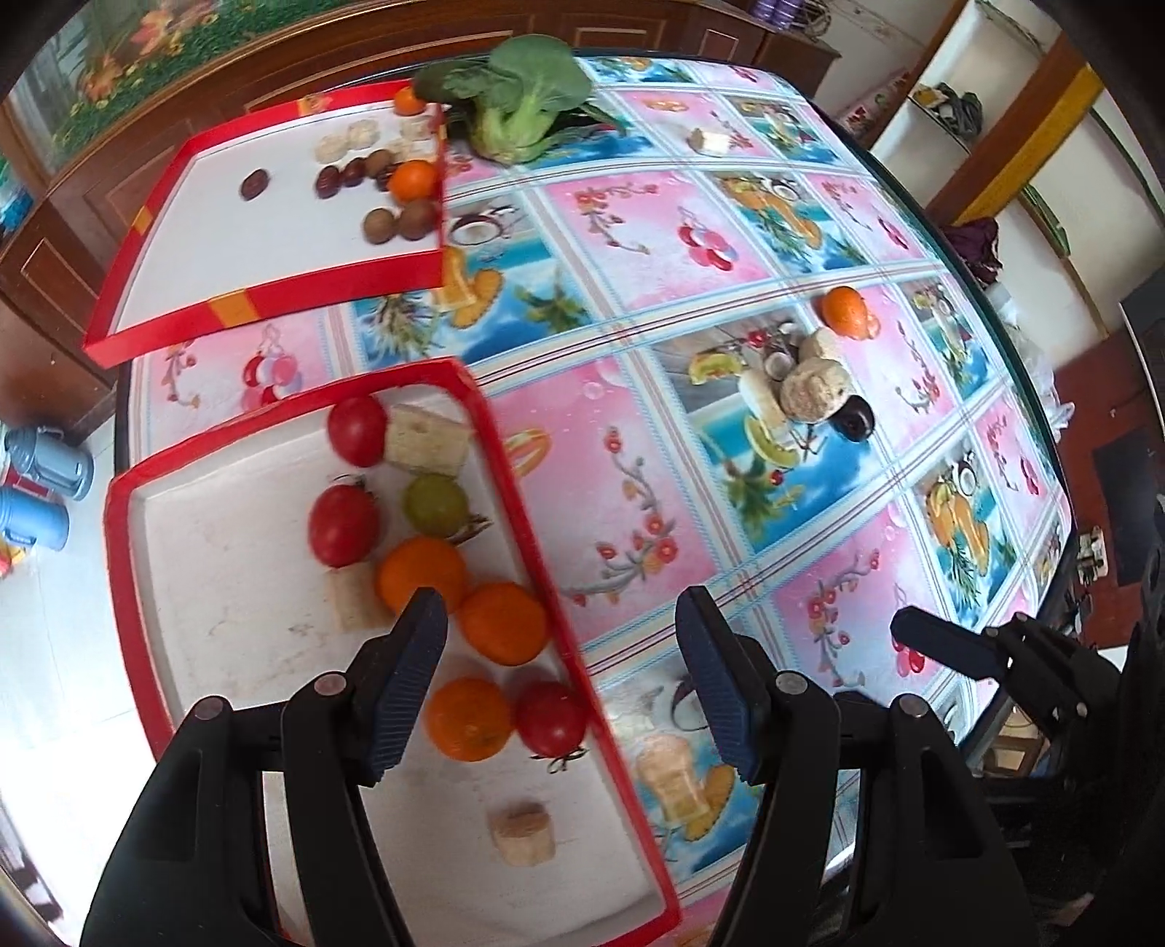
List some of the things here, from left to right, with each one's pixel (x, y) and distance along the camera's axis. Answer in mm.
- brown round nut: [255, 183], 224 mm
- brown round nut: [327, 184], 229 mm
- red tomato: [344, 521], 161 mm
- beige root vegetable piece: [354, 602], 158 mm
- red tomato: [357, 426], 175 mm
- brown round nut: [379, 226], 221 mm
- orange fruit: [416, 178], 224 mm
- beige root vegetable piece: [418, 439], 178 mm
- orange fruit: [419, 562], 161 mm
- green lime: [436, 505], 177 mm
- orange fruit: [470, 720], 147 mm
- orange fruit: [502, 621], 160 mm
- beige root vegetable piece: [523, 838], 139 mm
- red tomato: [550, 718], 156 mm
- green lime: [784, 458], 232 mm
- beige root vegetable piece: [817, 388], 213 mm
- orange fruit: [844, 310], 244 mm

